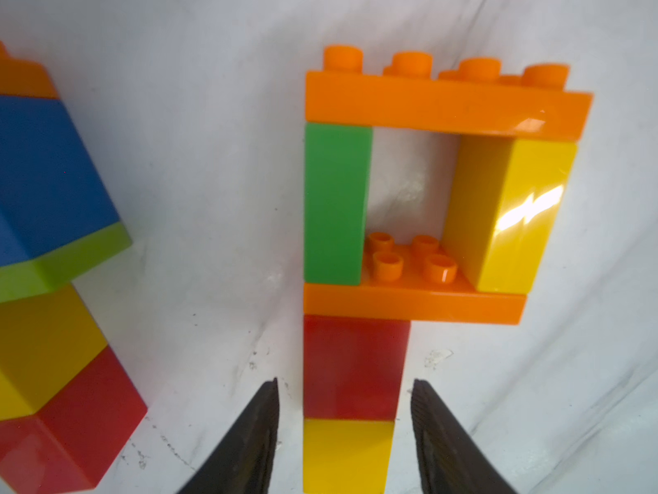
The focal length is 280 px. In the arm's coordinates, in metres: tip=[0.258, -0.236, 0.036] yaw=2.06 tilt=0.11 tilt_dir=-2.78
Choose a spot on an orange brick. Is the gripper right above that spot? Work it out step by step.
Orange brick: at (412, 297)
Where the gripper would land: (347, 397)
Gap right in the picture ~ 0.019 m
Gap up in the picture ~ 0.038 m
Picture right, in the arm's axes = (cos(yaw), sin(yaw)) = (cos(2.06), sin(2.06)) = (-0.470, 0.883)
Picture up, in the arm's axes = (-sin(yaw), cos(yaw)) = (-0.883, -0.470)
Move = gap right * picture right + gap up * picture up = 0.019 * (-0.470, 0.883) + 0.038 * (-0.883, -0.470) = (-0.042, -0.001) m
Target = tip + move = (0.258, -0.236) + (-0.042, -0.001) = (0.216, -0.237) m
Distance to move = sqrt((-0.042)**2 + (-0.001)**2) = 0.042 m
Lined up (within 0.02 m)? 0.042 >= 0.02, so no
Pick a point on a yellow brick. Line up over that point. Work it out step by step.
Yellow brick: at (346, 446)
Where the gripper would land: (347, 397)
Gap right in the picture ~ 0.000 m
Gap up in the picture ~ -0.019 m
Picture right, in the arm's axes = (cos(yaw), sin(yaw)) = (cos(2.06), sin(2.06)) = (-0.470, 0.883)
Picture up, in the arm's axes = (-sin(yaw), cos(yaw)) = (-0.883, -0.470)
Move = gap right * picture right + gap up * picture up = 0.000 * (-0.470, 0.883) + (-0.019) * (-0.883, -0.470) = (0.017, 0.009) m
Target = tip + move = (0.258, -0.236) + (0.017, 0.009) = (0.275, -0.227) m
Distance to move = sqrt(0.017**2 + 0.009**2) = 0.019 m
Lined up to begin with (within 0.02 m)? 0.019 < 0.02, so yes
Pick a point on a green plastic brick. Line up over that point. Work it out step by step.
Green plastic brick: at (36, 276)
Where the gripper would land: (347, 397)
Gap right in the picture ~ -0.084 m
Gap up in the picture ~ 0.046 m
Picture right, in the arm's axes = (cos(yaw), sin(yaw)) = (cos(2.06), sin(2.06)) = (-0.470, 0.883)
Picture up, in the arm's axes = (-sin(yaw), cos(yaw)) = (-0.883, -0.470)
Move = gap right * picture right + gap up * picture up = -0.084 * (-0.470, 0.883) + 0.046 * (-0.883, -0.470) = (-0.001, -0.096) m
Target = tip + move = (0.258, -0.236) + (-0.001, -0.096) = (0.257, -0.332) m
Distance to move = sqrt((-0.001)**2 + (-0.096)**2) = 0.096 m
Lined up to begin with (within 0.02 m)? 0.096 >= 0.02, so no
